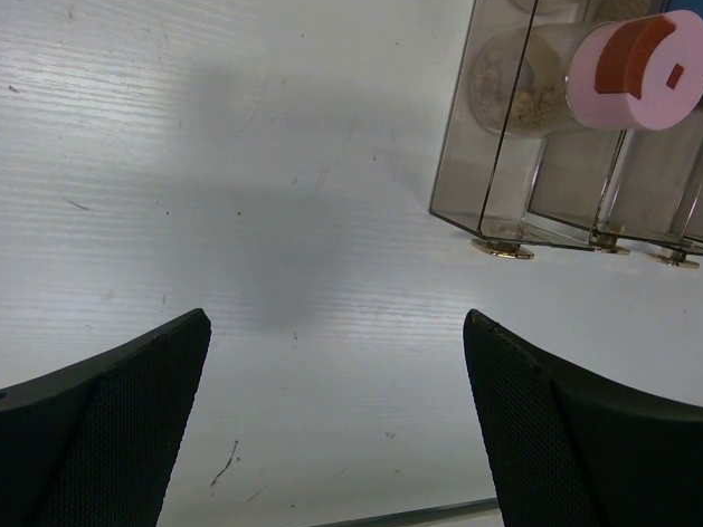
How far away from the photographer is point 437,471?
0.375 m

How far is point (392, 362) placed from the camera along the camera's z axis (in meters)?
0.323

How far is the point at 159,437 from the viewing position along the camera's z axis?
0.364ft

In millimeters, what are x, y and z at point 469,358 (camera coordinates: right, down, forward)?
(37, 30, 137)

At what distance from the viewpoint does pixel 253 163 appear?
24.8 centimetres

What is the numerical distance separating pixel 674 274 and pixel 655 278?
0.023m

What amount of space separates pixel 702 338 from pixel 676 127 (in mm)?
229

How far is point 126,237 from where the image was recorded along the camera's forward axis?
23.8cm

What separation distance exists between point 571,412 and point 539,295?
0.297 meters

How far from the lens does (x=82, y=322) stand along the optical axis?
0.244 meters

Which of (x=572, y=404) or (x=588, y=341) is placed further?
(x=588, y=341)

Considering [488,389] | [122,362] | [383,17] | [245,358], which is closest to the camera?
[122,362]

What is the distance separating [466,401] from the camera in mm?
359

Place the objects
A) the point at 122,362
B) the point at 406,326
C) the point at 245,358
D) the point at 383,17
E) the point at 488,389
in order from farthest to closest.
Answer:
1. the point at 406,326
2. the point at 245,358
3. the point at 383,17
4. the point at 488,389
5. the point at 122,362

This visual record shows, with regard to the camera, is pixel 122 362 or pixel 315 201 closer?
pixel 122 362

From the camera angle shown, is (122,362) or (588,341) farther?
(588,341)

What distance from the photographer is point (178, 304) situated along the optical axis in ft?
0.849

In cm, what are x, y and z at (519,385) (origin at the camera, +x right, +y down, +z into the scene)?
(3.7, 2.7, 9.7)

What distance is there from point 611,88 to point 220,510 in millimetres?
353

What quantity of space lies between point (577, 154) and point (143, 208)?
274 mm

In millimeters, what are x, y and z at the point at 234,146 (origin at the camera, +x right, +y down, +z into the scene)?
(-65, -64, 242)

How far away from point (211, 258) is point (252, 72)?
106 millimetres

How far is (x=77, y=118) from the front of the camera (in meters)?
0.214
